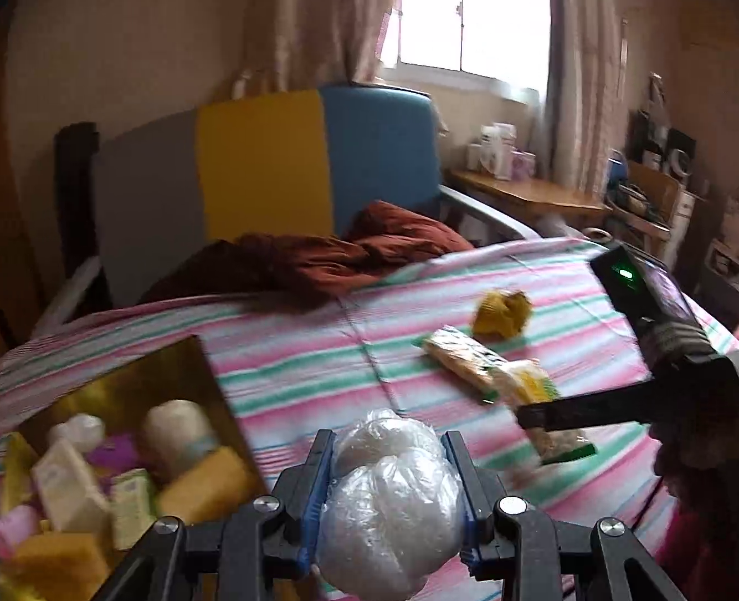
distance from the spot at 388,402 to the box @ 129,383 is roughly 10.9 inches
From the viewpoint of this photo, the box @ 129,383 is 11.5 inches away.
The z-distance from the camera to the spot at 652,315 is 5.2 inches.
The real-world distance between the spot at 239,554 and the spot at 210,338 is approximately 15.4 inches.
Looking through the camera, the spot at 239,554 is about 2.1 inches away.
